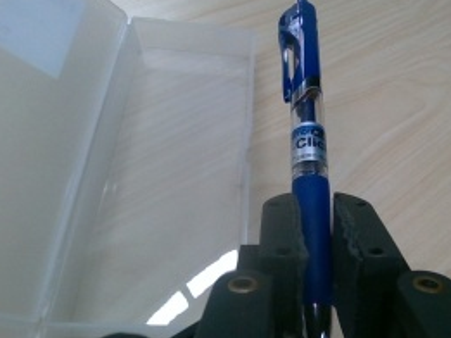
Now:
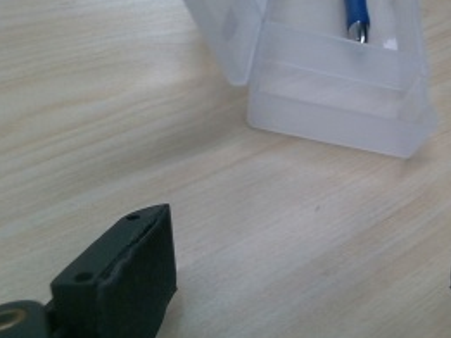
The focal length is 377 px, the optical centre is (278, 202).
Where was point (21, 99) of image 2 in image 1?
out of view
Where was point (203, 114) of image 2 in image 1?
out of view
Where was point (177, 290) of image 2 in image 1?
out of view
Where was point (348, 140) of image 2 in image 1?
out of view
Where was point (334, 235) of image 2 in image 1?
out of view
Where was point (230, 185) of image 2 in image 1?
out of view
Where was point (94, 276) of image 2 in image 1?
on the gripper
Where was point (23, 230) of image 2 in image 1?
out of view
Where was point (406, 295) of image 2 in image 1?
out of view
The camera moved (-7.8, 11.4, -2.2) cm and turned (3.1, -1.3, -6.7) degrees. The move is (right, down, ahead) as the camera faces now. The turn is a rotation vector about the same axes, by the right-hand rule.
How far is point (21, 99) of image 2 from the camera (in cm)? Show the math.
Same point in image 1: out of view, so can't triangulate
Depth ≈ 14.0 cm
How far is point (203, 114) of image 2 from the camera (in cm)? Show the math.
Same point in image 1: out of view, so can't triangulate
Depth ≈ 15.0 cm
